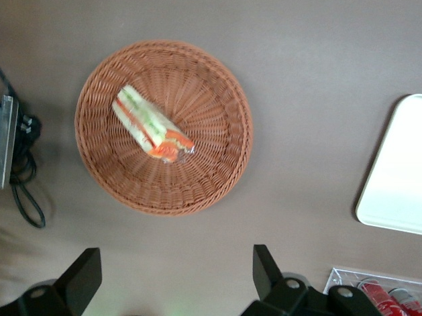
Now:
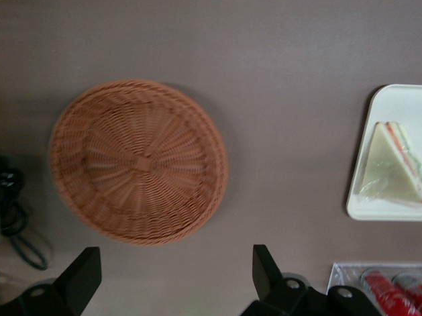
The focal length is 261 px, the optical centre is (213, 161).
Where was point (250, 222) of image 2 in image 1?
[259, 210]
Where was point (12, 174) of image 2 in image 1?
[32, 121]
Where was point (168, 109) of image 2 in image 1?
[202, 80]
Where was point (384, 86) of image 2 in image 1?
[410, 94]
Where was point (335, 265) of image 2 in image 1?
[334, 269]
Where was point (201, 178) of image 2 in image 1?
[220, 157]
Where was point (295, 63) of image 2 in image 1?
[331, 58]
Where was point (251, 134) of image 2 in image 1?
[277, 120]
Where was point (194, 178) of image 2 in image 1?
[213, 155]
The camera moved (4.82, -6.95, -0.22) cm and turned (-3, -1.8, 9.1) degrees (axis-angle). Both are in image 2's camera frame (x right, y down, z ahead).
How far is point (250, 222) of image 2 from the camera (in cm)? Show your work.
Same point in image 1: (259, 210)
Lens distortion: small
With the camera's turn undone = (259, 210) rotated by (3, 1.8, -9.1) degrees = (273, 188)
Disparity in y = 188 - 222 = -34 px
Pixels from centre = 188 - 161 = 27 px
Depth = (focal length · move down - pixels from centre · move ahead) / disparity = (261 · (-6.95) - 27 · (-0.22)) / (-34) = (-1813.95 - (-5.94)) / (-34) = -1808.01 / (-34) = 53.2 cm
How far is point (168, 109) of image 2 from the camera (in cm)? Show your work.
Same point in image 1: (202, 80)
Lens distortion: small
With the camera's turn undone = (202, 80) rotated by (3, 1.8, -9.1) degrees = (196, 67)
Disparity in y = 67 - 109 = -42 px
Pixels from centre = 67 - 161 = -94 px
Depth = (focal length · move down - pixels from centre · move ahead) / disparity = (261 · (-6.95) - (-94) · (-0.22)) / (-42) = (-1813.95 - 20.68) / (-42) = -1834.63 / (-42) = 43.7 cm
